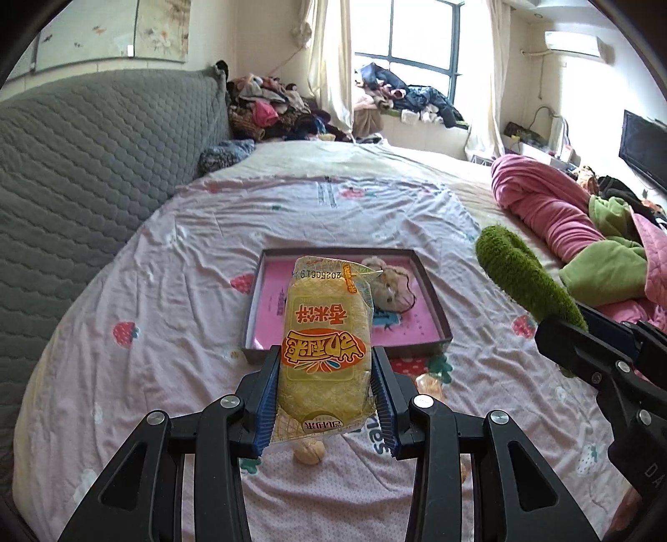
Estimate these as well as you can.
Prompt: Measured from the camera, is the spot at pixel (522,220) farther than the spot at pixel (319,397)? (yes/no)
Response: yes

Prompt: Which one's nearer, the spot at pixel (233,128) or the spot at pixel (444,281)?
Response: the spot at pixel (444,281)

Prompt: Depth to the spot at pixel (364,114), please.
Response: About 2156 mm.

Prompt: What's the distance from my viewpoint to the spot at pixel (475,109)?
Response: The depth is 2061 mm.

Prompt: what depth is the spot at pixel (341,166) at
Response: Depth: 1050 mm.

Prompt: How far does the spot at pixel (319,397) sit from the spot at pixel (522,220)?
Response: 1032 mm or so.

